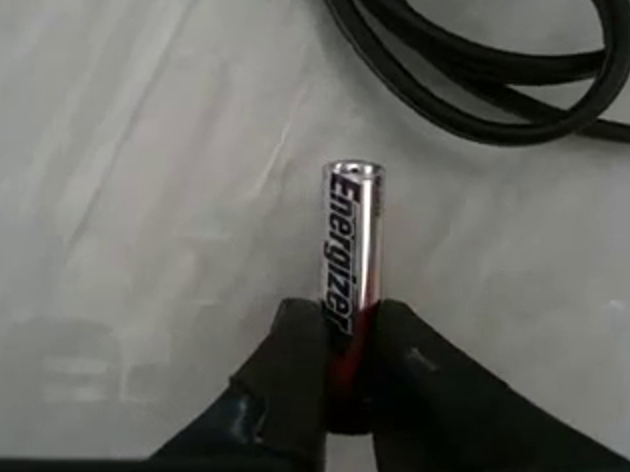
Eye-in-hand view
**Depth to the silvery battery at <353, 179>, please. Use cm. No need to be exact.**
9 cm.

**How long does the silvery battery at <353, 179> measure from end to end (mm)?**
27 mm.

